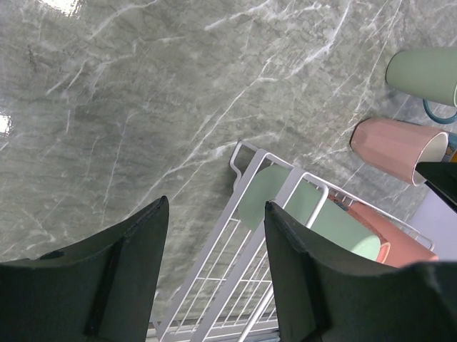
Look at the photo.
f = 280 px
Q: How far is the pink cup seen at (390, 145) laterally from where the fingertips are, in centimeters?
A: 23.8 cm to the right
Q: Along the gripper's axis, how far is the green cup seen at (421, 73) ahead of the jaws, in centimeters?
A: 28.1 cm
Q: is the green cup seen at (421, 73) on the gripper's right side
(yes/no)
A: Yes
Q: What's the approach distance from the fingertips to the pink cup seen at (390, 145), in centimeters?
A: 20.5 cm
